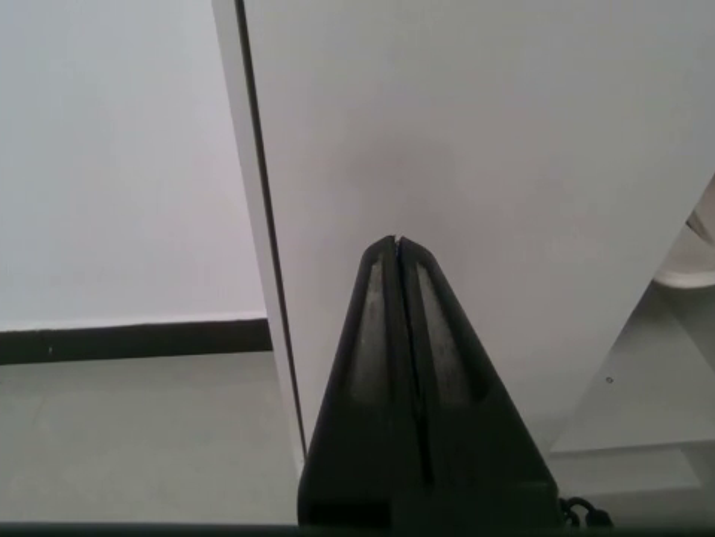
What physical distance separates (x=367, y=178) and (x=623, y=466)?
25.20 inches

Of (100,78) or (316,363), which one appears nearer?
(316,363)

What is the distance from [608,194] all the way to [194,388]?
690 millimetres

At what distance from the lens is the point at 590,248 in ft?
1.04

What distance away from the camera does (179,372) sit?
2.648 ft

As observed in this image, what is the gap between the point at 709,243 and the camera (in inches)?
17.44

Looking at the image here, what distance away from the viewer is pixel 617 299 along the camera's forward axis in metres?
0.35

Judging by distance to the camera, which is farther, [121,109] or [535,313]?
[121,109]

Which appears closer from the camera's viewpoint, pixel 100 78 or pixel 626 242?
pixel 626 242

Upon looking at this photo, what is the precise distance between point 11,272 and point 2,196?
0.448 ft

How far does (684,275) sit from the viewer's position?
0.41 meters

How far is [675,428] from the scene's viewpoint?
588mm

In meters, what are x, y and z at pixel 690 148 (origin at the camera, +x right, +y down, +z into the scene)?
(0.184, -0.066, 0.270)

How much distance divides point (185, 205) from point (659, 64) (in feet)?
1.80

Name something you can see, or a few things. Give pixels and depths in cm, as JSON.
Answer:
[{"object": "closed cabinet door", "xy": [522, 134], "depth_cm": 25.7}]

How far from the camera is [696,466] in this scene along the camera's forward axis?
67.9 centimetres

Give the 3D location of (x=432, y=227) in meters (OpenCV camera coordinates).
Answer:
(0.045, -0.025, 0.295)

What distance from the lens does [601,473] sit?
0.67 m
